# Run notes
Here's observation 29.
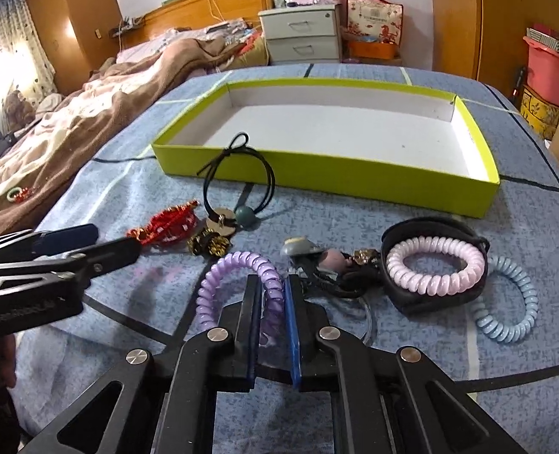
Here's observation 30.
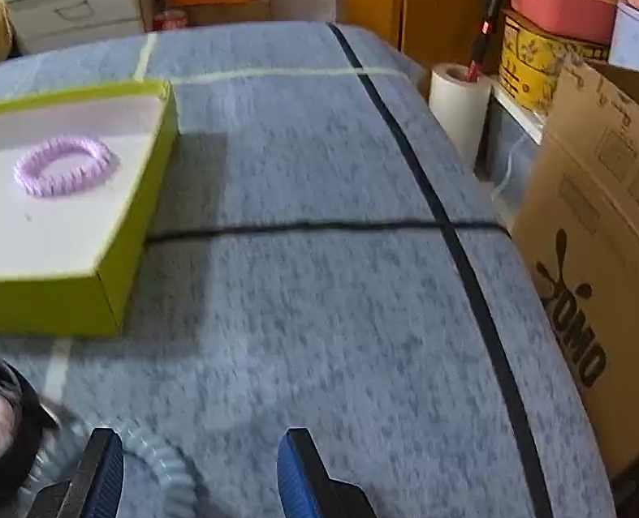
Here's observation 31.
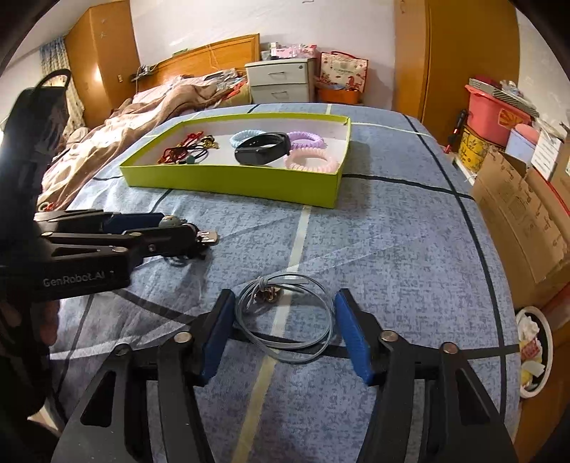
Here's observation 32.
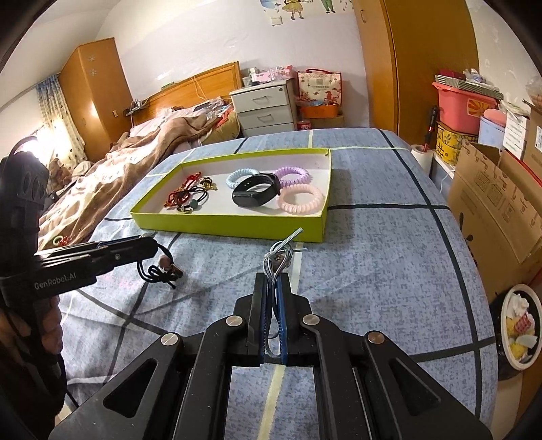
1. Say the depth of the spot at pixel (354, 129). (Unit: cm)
40
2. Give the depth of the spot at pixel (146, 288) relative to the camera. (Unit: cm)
19
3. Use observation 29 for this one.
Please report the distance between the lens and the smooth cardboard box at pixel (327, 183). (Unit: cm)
17
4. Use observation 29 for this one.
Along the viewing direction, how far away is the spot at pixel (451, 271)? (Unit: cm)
13
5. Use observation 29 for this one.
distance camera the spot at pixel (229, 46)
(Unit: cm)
112
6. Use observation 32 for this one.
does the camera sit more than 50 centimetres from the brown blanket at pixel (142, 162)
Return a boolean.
True
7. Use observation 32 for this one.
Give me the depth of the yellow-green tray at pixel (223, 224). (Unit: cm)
21
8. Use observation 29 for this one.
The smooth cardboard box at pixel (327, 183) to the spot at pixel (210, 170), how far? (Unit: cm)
8
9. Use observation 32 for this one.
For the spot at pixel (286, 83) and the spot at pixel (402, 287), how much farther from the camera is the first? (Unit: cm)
100
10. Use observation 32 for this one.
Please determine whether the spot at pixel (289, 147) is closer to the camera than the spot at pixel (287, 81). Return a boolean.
True
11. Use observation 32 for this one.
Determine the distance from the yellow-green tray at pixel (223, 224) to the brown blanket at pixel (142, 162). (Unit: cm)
83
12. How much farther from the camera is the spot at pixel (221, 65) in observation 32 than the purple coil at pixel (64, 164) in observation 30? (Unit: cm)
113
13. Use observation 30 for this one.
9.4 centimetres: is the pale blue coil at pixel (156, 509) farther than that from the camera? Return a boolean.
True
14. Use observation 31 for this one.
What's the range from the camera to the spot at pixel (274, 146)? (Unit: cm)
20
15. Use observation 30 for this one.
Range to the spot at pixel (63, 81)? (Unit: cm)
33
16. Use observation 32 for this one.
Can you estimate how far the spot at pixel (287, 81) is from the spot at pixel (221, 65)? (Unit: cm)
70
